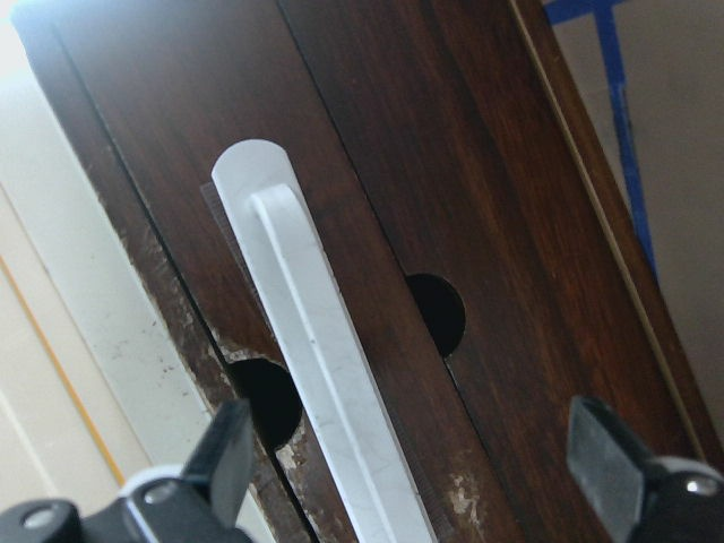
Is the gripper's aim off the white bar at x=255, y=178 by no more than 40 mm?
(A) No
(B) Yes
(A)
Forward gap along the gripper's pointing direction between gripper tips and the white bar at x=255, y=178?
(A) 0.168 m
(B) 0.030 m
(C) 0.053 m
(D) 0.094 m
(C)
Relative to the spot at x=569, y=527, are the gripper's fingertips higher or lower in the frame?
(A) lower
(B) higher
(B)
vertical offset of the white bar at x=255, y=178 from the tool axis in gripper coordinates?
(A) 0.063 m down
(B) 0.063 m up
(B)
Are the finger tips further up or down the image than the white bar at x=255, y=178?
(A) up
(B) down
(B)
